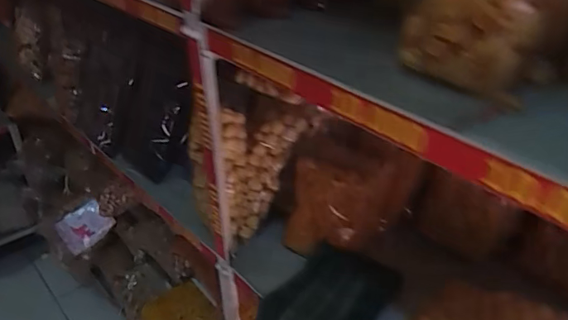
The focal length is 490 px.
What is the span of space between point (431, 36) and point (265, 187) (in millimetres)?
400

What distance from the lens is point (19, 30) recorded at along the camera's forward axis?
4.096 ft

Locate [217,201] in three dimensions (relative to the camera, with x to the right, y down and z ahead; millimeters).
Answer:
(-88, 56, 646)

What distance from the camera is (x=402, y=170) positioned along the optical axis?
682 millimetres

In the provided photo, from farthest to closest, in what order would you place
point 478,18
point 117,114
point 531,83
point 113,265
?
point 113,265, point 117,114, point 531,83, point 478,18

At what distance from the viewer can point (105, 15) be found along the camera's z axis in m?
1.057

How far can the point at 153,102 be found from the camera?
0.926 metres

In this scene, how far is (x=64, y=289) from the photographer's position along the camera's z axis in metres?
1.768

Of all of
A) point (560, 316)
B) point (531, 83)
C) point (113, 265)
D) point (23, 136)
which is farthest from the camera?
point (23, 136)

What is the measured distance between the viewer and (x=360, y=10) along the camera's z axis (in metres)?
0.555

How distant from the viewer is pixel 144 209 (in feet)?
3.795

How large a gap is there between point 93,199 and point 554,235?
1.097 metres

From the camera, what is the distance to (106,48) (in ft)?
3.463

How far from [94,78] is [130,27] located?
0.125 metres

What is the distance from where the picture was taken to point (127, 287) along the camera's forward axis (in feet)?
3.843

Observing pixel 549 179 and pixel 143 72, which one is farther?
pixel 143 72

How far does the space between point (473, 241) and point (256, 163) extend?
34.7cm

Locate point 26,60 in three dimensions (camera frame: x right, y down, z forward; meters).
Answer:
(-0.646, -0.246, 1.262)

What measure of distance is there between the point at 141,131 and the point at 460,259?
1.975 ft

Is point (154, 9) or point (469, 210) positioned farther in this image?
point (469, 210)

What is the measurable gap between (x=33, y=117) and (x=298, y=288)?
50.69 inches

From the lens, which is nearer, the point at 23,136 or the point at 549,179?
the point at 549,179

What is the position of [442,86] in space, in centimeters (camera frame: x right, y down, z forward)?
(13.6, -6.2, 42.0)
